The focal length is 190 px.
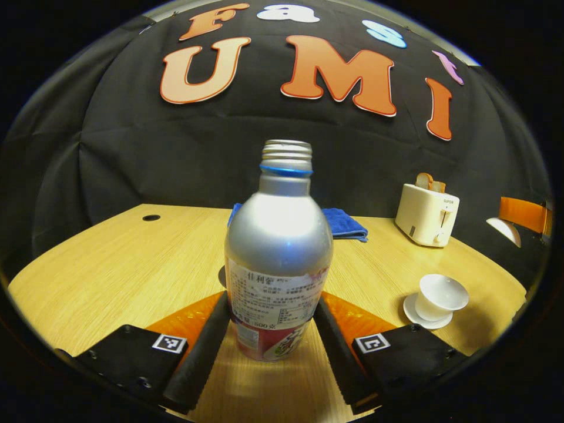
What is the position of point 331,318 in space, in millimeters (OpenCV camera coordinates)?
(32, 75, 96)

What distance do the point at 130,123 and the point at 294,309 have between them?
2.353 feet

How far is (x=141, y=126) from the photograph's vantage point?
421mm

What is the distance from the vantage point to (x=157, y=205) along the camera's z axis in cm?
55.2

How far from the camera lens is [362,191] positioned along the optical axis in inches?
23.29

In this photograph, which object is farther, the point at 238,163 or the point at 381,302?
the point at 238,163

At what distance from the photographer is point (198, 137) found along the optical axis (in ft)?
1.54

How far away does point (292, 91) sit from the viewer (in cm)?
42.1

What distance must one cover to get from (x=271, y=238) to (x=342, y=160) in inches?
20.81

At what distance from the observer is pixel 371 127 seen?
48.8 cm

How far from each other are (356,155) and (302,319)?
556 mm

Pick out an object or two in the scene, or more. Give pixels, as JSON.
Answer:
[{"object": "uncovered white teacup", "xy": [440, 295]}, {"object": "upright silver aluminium water bottle", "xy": [277, 258]}]

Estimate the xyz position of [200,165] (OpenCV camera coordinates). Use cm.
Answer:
(-24.1, -15.8, 51.0)

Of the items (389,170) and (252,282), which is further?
(389,170)

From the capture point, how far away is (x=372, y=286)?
10.19 inches

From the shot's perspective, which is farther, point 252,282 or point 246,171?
point 246,171

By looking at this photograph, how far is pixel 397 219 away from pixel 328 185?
0.960 feet

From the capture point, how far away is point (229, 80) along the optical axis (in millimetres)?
395
